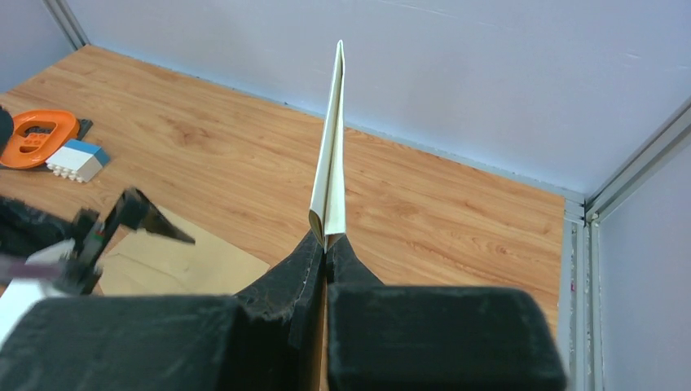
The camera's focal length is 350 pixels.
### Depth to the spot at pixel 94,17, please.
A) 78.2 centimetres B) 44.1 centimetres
A)

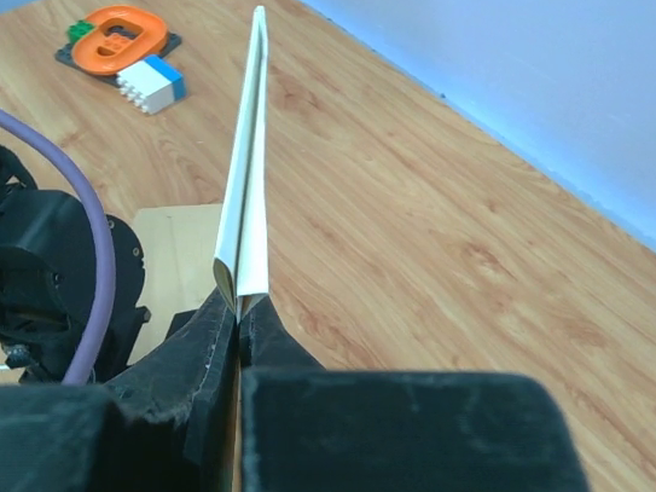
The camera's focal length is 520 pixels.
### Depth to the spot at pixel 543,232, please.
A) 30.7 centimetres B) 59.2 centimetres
B)

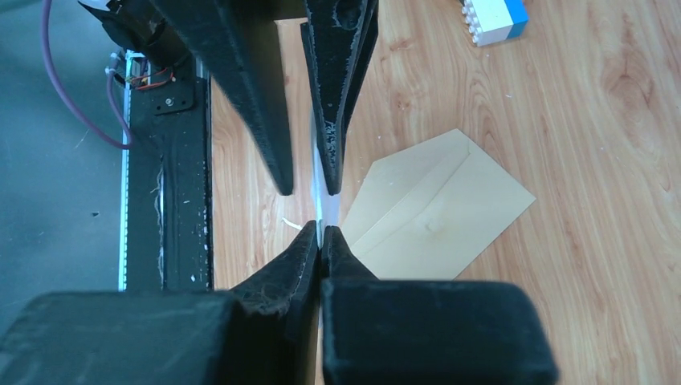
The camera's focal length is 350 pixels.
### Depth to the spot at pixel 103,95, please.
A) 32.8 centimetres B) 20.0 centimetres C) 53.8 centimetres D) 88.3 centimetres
C)

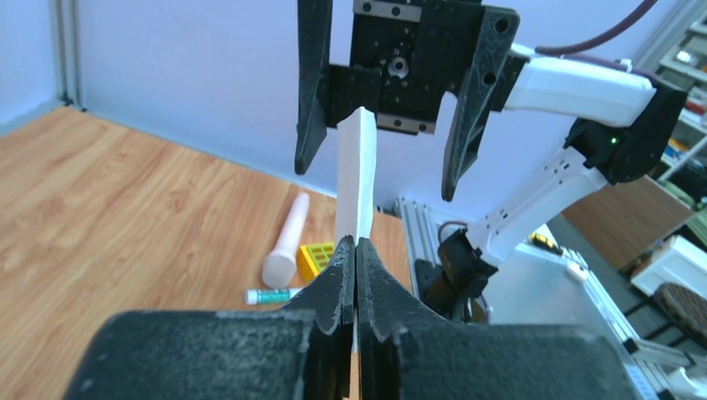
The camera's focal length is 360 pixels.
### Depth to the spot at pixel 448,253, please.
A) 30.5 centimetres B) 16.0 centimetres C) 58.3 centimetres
C)

